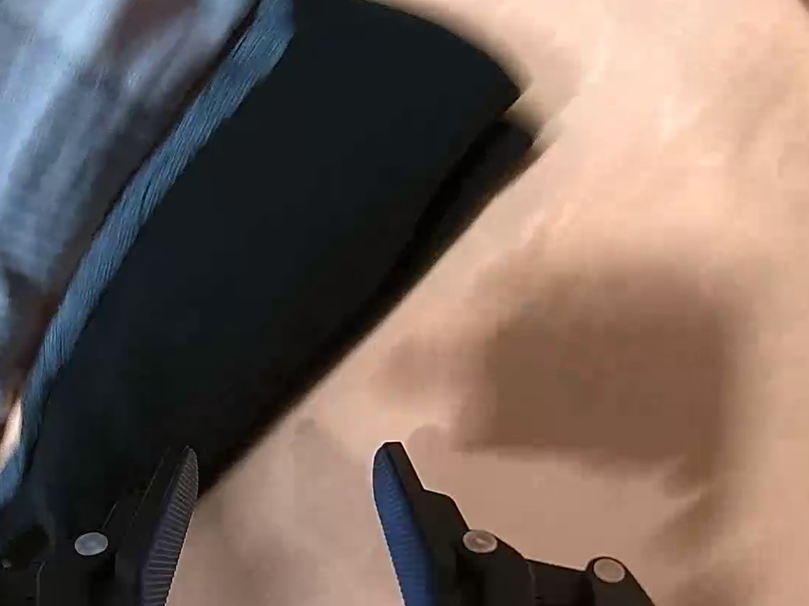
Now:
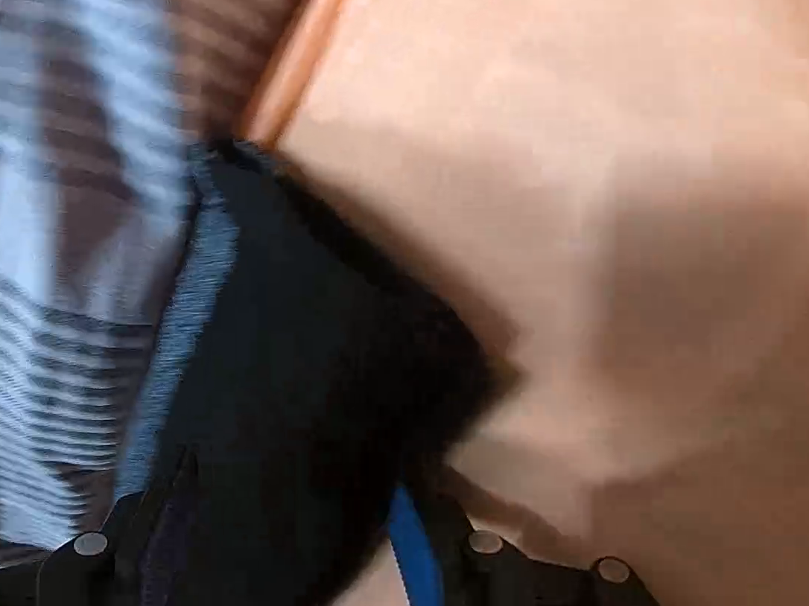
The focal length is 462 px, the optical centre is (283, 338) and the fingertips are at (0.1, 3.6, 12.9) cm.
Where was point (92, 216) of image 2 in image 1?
[158, 0]
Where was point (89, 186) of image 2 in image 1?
out of view
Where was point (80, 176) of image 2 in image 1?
out of view
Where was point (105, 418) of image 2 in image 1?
[86, 201]
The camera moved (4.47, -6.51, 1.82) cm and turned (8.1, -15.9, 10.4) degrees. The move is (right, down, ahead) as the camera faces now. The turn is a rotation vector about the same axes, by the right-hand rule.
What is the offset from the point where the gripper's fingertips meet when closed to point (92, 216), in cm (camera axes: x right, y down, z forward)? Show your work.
Match in image 1: (158, 0)
Lens distortion: too large to triangulate
Depth by eye ≈ 16.1 cm
Right of the camera ≈ -7.3 cm
Down from the camera ≈ -4.7 cm
From the fingertips = (right, down, depth) − fingertips = (-7.3, -4.7, 16.1) − (0.1, 3.6, 12.9) = (-7.4, -8.3, 3.2) cm
Would closing now pinch that exact spot? no
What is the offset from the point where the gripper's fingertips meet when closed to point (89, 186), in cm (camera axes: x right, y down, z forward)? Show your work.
Match in image 1: out of view, so can't triangulate
Depth by eye ≈ 15.6 cm
Right of the camera ≈ -7.3 cm
Down from the camera ≈ -5.7 cm
From the fingertips = (right, down, depth) − fingertips = (-7.3, -5.7, 15.6) − (0.1, 3.6, 12.9) = (-7.4, -9.3, 2.7) cm
Would closing now pinch that exact spot? no
